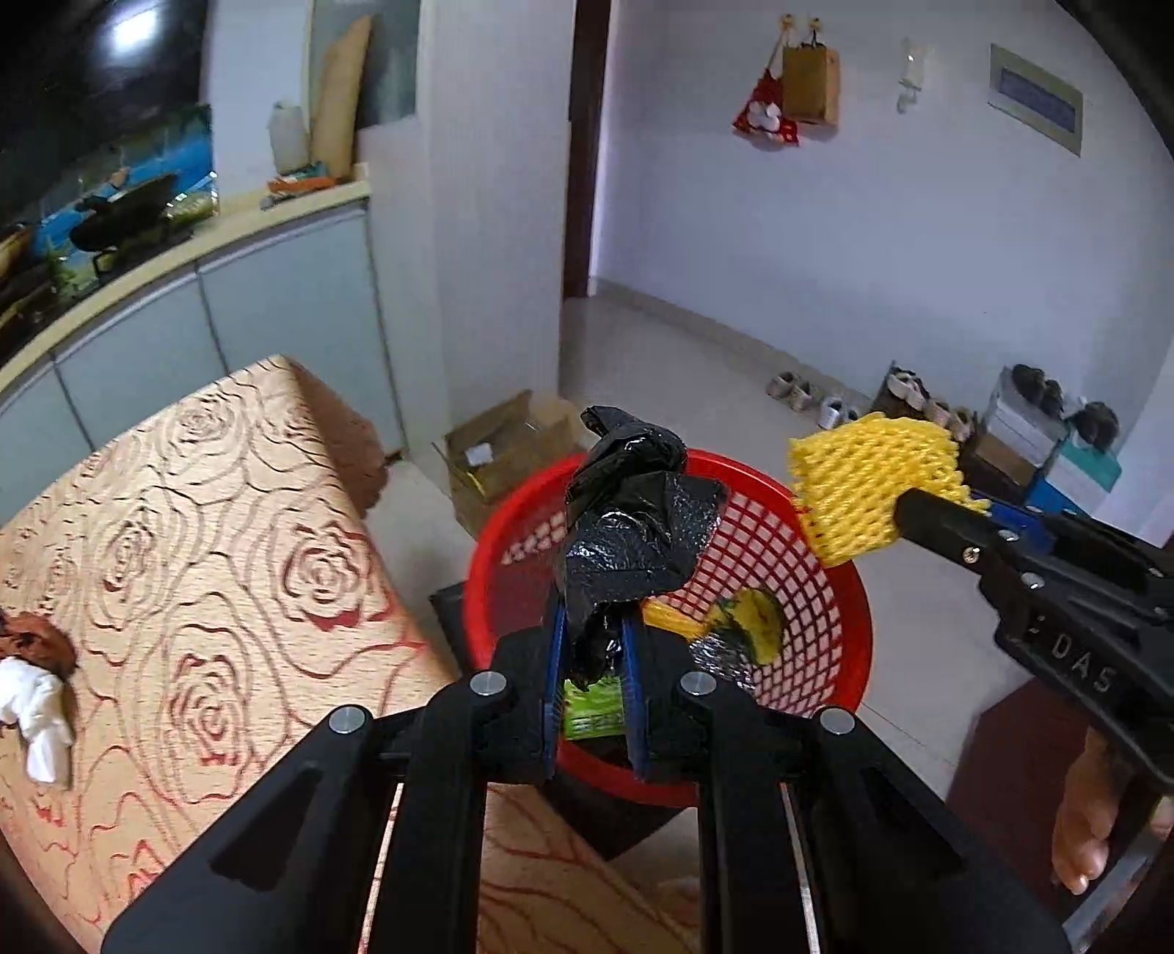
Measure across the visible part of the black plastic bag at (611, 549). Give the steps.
True size: about 3.1 cm
Edges: (566, 540), (695, 566)
Size in the image = sqrt((695 - 566)^2 + (566 - 540)^2) = 132 px
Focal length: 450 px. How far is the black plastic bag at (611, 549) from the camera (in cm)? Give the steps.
Distance from the camera = focal length * true size / size in the image = 450 * 3.1 / 132 = 10.6 cm
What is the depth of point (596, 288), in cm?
223.9
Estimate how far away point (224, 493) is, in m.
0.218
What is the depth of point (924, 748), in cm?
68.9
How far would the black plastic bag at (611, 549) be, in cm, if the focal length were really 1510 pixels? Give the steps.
Distance from the camera = focal length * true size / size in the image = 1510 * 3.1 / 132 = 35.5 cm
